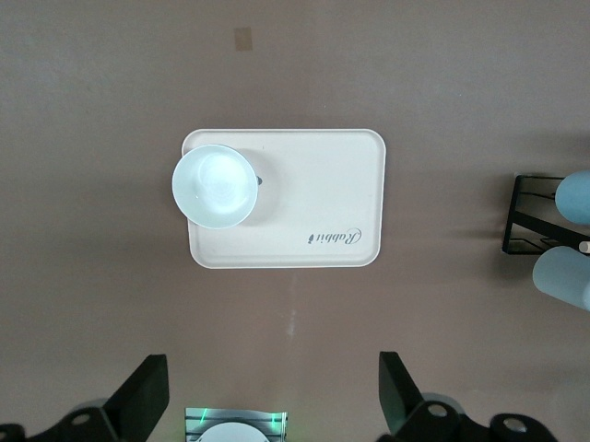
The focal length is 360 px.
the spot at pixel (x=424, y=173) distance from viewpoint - 561 millimeters
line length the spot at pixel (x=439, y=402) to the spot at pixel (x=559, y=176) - 609 millimeters
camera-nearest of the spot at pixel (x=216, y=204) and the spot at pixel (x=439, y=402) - the spot at pixel (x=439, y=402)
